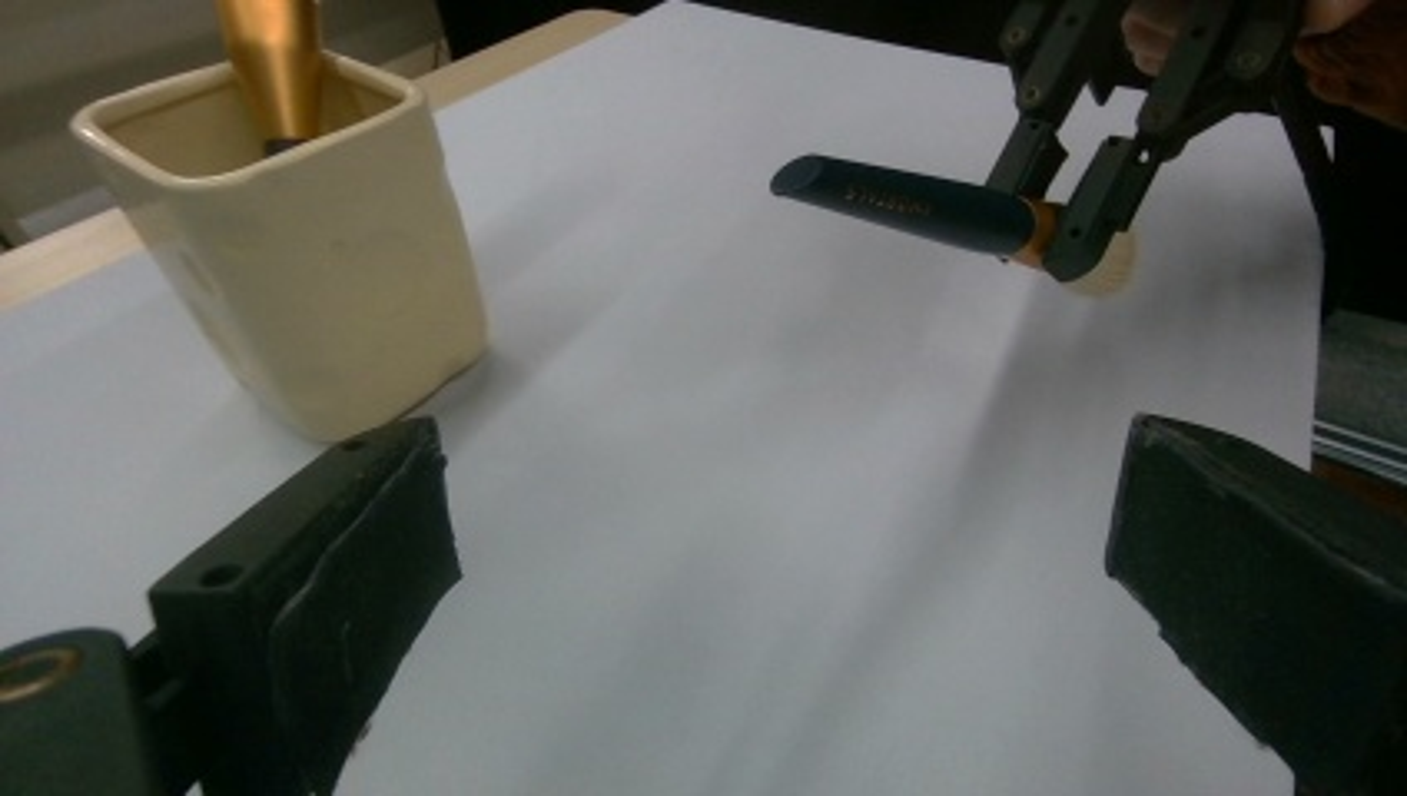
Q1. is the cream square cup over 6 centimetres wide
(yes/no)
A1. Yes.

